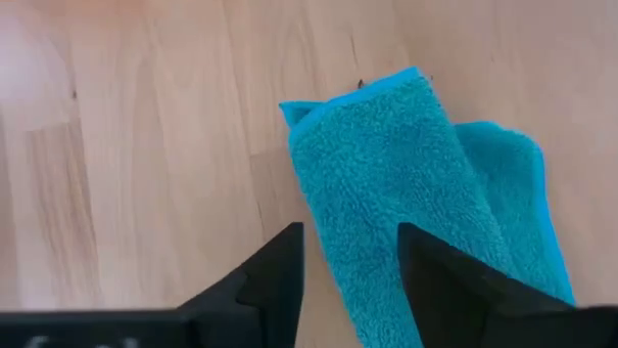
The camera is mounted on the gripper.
### fingertips—the teal towel at [393, 168] distance? Measure in cm. Digits only.
4.8

